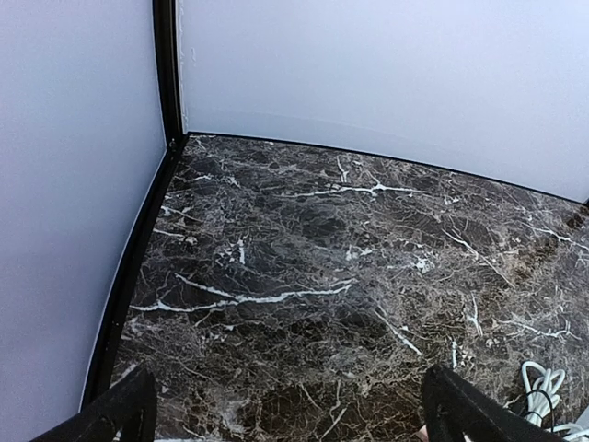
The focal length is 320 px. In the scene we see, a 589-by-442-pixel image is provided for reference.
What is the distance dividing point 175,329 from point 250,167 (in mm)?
296

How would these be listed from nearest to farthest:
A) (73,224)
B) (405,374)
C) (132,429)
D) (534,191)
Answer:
(132,429) < (73,224) < (405,374) < (534,191)

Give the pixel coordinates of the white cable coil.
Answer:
(543,385)

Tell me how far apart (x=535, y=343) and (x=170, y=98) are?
0.753 metres

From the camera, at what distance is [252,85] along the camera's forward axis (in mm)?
524

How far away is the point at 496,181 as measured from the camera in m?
0.620

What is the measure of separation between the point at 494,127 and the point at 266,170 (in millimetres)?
488

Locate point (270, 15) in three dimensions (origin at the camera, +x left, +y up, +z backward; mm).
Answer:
(26, 327, -426)

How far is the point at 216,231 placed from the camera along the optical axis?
1.426ft

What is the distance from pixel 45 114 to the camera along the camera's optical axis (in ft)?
0.701

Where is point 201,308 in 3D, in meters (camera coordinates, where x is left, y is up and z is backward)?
(0.103, -0.103, -0.360)

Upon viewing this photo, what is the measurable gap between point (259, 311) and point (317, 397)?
12.3 centimetres

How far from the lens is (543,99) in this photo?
0.478 meters

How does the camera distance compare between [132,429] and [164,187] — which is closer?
[132,429]

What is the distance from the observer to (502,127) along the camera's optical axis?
1.789 ft

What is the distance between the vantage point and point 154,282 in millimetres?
372

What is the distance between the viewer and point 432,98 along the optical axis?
0.520 meters

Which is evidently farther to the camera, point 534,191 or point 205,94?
point 534,191
